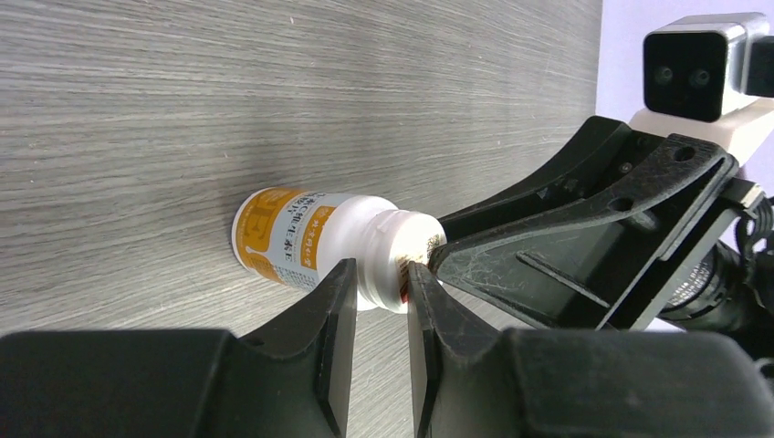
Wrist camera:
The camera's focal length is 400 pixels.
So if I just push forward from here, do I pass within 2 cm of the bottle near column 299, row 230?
No
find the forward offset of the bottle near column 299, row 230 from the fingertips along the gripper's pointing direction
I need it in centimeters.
Roughly 2.5 cm
